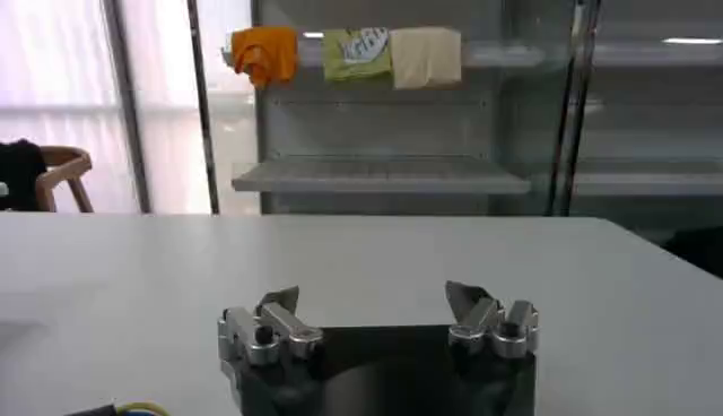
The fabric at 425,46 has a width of 7 in.
